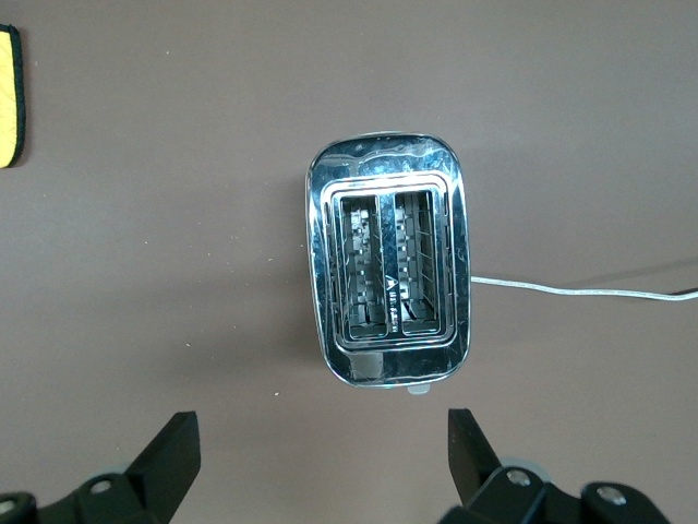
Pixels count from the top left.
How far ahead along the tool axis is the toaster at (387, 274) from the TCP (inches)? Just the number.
10.0
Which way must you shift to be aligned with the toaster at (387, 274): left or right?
right
